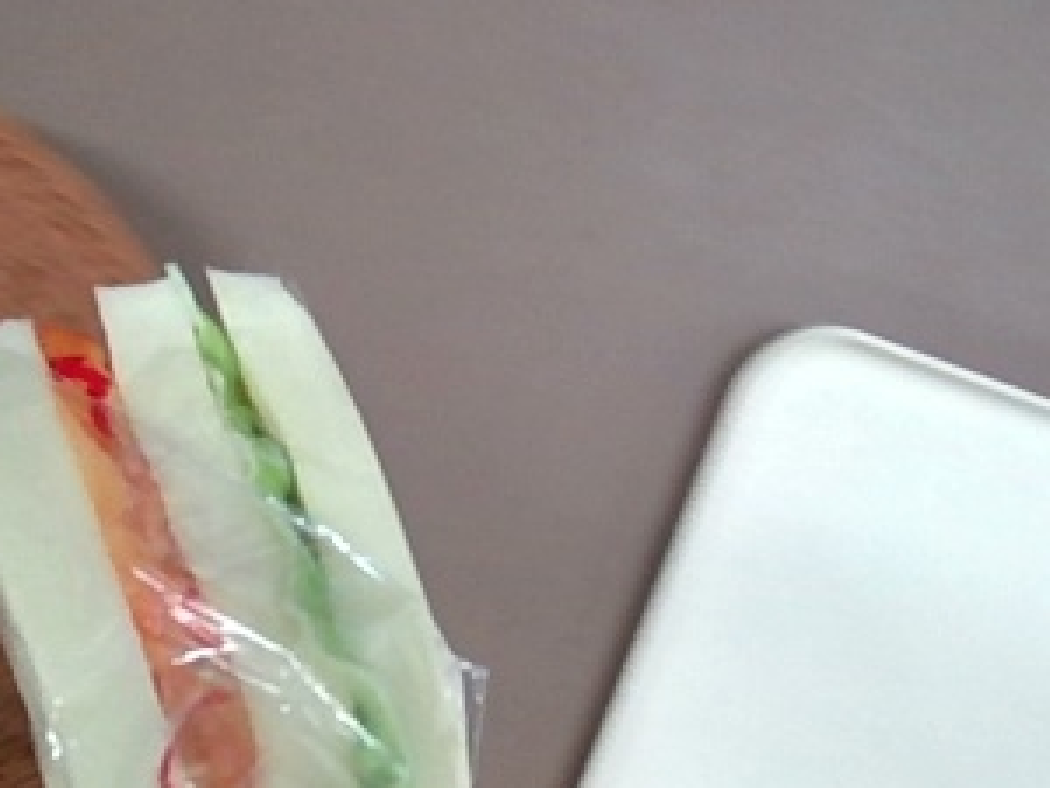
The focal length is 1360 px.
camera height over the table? It's 18.2 inches up.
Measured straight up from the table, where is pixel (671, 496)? It's 0.0 inches up.
